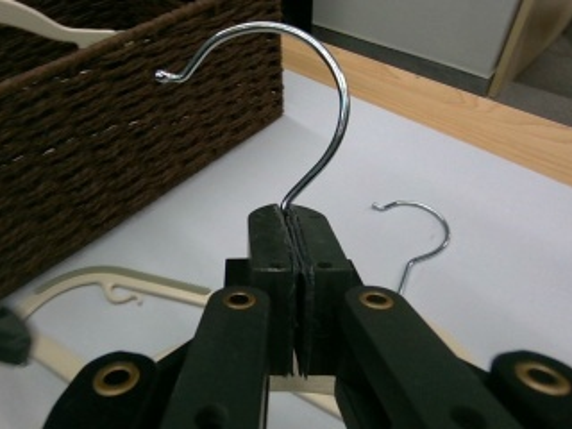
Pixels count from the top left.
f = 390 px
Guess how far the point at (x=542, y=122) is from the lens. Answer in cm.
Approximately 35.9 centimeters
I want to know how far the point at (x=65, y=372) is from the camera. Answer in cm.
Approximately 20.9 centimeters
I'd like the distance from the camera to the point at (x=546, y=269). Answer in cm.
Approximately 24.2 centimeters
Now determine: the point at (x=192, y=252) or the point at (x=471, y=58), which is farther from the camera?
The point at (x=471, y=58)
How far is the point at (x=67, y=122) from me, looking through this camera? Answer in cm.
Approximately 21.1 centimeters
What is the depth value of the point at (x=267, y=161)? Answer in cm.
Approximately 31.6 centimeters
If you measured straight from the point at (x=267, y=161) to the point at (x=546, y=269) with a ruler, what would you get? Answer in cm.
Approximately 19.8 centimeters
